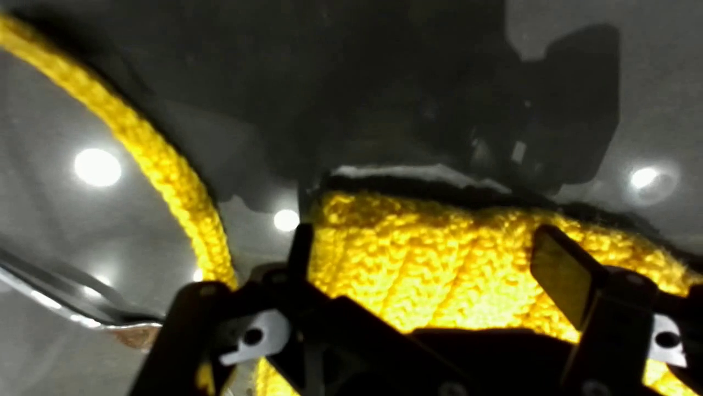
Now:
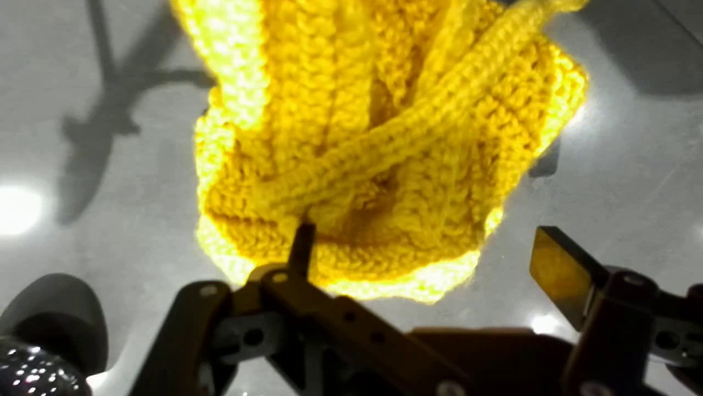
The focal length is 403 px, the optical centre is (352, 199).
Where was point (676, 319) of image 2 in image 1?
on the gripper
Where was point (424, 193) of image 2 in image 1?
out of view
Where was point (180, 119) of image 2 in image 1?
hidden
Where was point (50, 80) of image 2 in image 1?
hidden
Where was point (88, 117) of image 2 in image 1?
hidden
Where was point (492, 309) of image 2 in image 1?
out of view
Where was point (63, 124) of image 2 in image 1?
hidden
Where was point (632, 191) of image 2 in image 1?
out of view
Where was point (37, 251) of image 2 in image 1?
out of view
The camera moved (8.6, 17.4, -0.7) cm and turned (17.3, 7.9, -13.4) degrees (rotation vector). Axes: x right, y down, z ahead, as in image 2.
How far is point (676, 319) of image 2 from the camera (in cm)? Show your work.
Same point in image 1: it moves with the camera, so can't triangulate
Estimated depth ~ 11.1 cm
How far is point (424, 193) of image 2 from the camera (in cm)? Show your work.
Same point in image 1: out of view, so can't triangulate
Estimated depth ~ 14.9 cm
